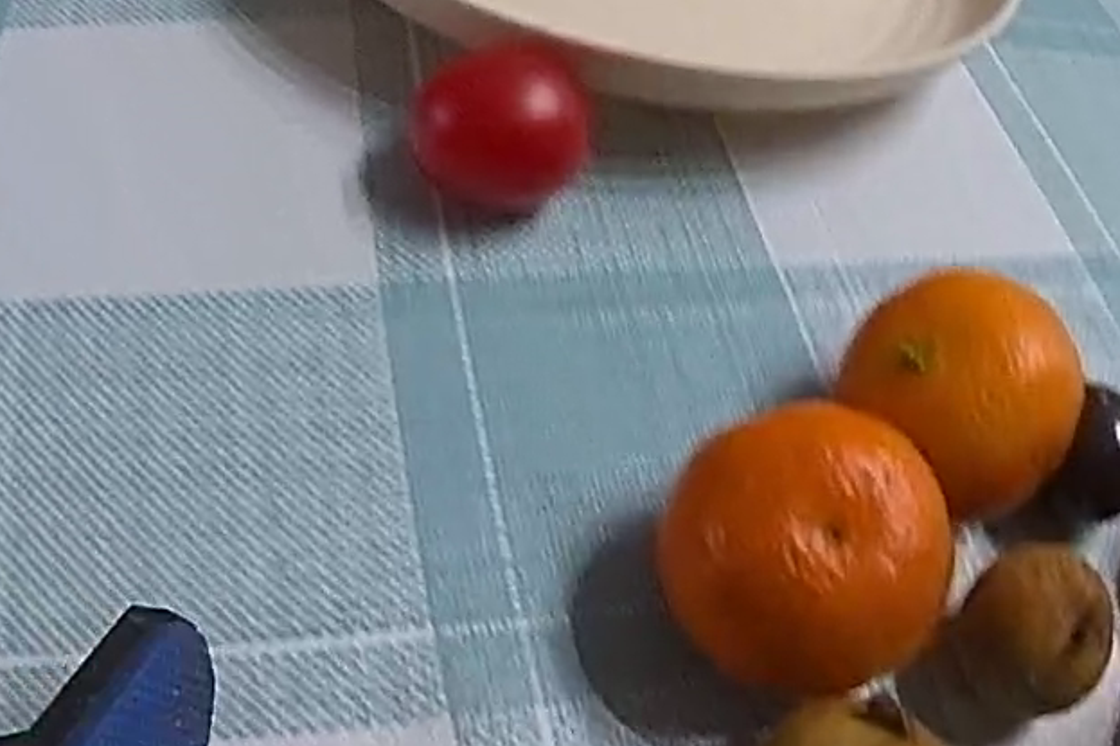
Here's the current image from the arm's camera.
If you numbered the tomato at pixel [504, 117] and the orange at pixel [804, 532] from right to left, which would get number 1: the orange at pixel [804, 532] or the tomato at pixel [504, 117]?
Answer:
the orange
If y counts upward from the bottom of the image, does max(y of the orange at pixel [804, 532], y of the tomato at pixel [504, 117]) equal the y of the orange at pixel [804, 532]?
Answer:
no
In standard image pixel coordinates, would the check x(the tomato at pixel [504, 117]) > x(the orange at pixel [804, 532]) pass?
Answer:
no
If you crop this photo from the top edge downward, is the tomato at pixel [504, 117] the last of the two to be cut away, compared with the orange at pixel [804, 532]?
Answer:
no
